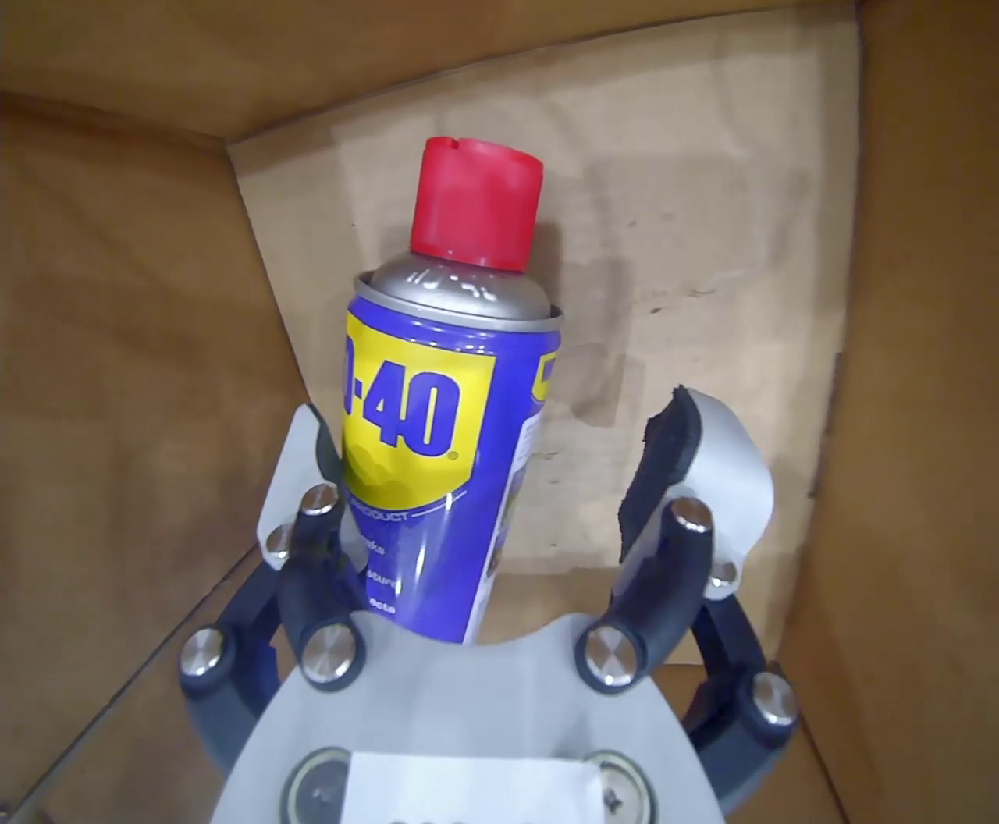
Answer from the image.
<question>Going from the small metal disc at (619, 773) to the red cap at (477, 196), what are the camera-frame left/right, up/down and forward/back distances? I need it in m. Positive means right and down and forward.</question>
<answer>(-0.020, -0.097, 0.038)</answer>
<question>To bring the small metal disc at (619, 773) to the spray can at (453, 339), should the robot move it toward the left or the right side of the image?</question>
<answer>left</answer>
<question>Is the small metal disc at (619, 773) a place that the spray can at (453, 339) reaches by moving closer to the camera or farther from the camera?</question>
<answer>closer</answer>
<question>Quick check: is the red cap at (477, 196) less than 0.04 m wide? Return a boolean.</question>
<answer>True</answer>
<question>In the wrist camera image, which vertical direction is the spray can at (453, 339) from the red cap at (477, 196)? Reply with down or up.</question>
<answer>down</answer>
